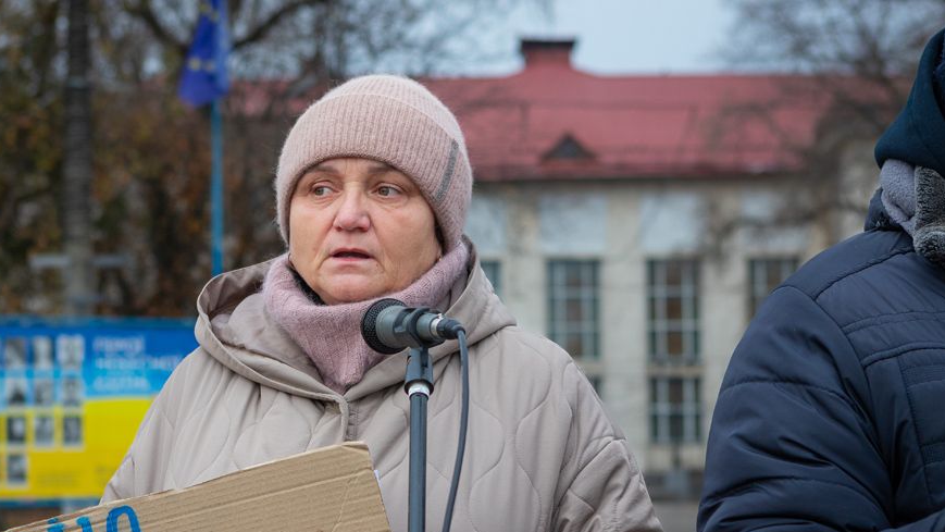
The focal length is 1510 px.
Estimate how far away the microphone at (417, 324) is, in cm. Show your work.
Edge pixels: (363, 338), (458, 321)
Real span across the view ≈ 14.0 cm
Apparent span = √((458 - 363)² + (338 - 321)²) = 97 px
Depth = focal length · real span / apparent span = 1510 · 14.0 / 97 = 217.9 cm
